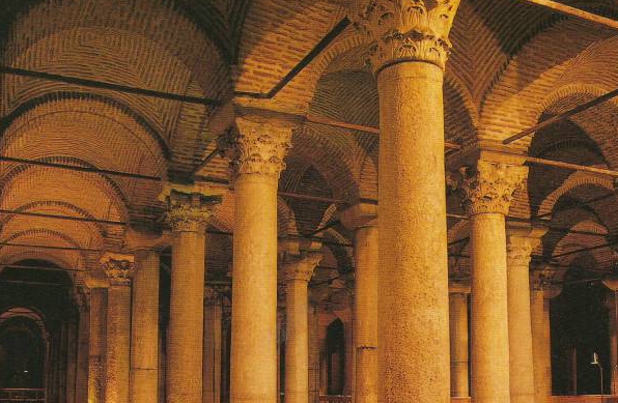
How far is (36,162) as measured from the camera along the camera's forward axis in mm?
11792

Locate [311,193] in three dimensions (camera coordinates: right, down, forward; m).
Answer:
(0.05, -0.17, 16.96)

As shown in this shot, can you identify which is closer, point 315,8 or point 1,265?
point 315,8

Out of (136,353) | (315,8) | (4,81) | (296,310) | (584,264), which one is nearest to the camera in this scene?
(315,8)

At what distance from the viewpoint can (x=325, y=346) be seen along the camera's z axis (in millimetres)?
32436

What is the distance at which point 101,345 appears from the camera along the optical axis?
779 inches

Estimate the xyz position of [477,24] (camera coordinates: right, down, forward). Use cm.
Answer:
(212, -223, 1019)

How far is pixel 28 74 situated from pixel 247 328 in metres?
3.80

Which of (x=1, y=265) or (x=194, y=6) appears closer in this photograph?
(x=194, y=6)

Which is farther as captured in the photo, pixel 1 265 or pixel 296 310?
pixel 1 265

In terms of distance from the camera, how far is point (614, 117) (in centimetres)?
1223

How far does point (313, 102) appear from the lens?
43.5 feet

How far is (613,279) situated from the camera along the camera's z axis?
1924 centimetres

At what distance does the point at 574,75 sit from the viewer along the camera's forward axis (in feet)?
38.1

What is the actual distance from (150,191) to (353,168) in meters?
3.62

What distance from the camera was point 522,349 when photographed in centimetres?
1147

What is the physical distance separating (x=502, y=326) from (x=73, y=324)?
64.7 ft

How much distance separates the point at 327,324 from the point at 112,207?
1503cm

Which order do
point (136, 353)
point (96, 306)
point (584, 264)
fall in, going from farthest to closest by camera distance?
point (584, 264) > point (96, 306) > point (136, 353)

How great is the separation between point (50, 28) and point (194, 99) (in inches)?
84.9

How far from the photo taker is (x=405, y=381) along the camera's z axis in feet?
18.3

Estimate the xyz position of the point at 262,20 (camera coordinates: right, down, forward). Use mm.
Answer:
(-515, -2029, 9112)

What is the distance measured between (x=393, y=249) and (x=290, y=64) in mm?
4149
